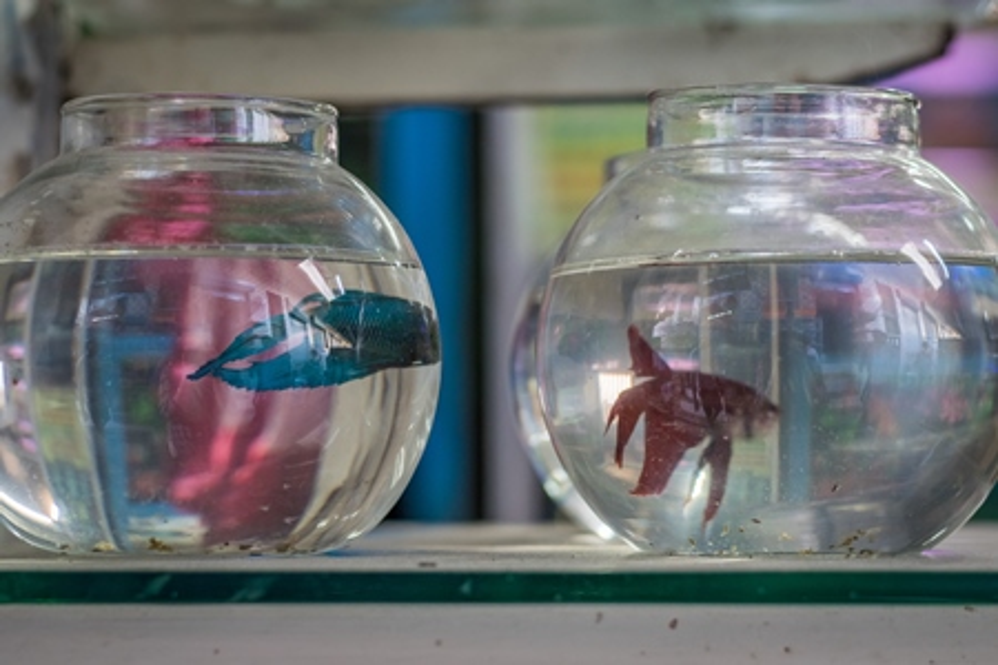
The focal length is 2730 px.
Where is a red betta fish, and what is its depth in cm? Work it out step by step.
Location: (681, 420)
Edges: (630, 369), (730, 459)
Size in pixels = √((730 − 630)² + (459 − 369)²) = 135 px
Actual size ≈ 3.2 cm
Depth = focal length × actual size / size in pixels = 2730 × 3.2 / 135 = 64.7 cm
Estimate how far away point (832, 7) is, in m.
0.922
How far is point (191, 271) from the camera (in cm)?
65.3
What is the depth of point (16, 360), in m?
0.663
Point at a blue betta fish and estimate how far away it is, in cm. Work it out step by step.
Location: (329, 342)
Edges: (189, 375), (435, 322)
Size in pixels = √((435 − 189)² + (375 − 322)²) = 252 px
Actual size ≈ 6.1 cm
Depth = focal length × actual size / size in pixels = 2730 × 6.1 / 252 = 66.1 cm
